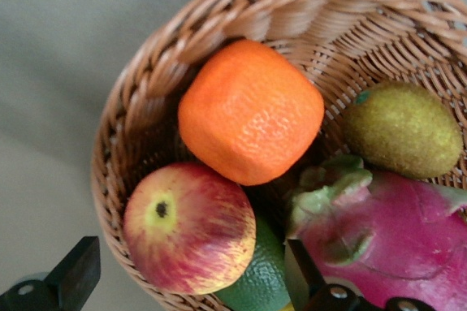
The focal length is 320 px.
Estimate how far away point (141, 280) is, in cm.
20.6
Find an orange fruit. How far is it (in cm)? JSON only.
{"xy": [251, 110], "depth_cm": 14.4}
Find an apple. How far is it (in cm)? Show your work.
Location: (189, 220)
Edges: (189, 161), (189, 294)
Size in the image = 294 − 161 = 133 px
Actual size ≈ 6.6 cm
Distance = focal length × actual size / size in the image = 320 × 6.6 / 133 = 15.9 cm
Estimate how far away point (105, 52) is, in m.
0.21
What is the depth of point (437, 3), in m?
0.14
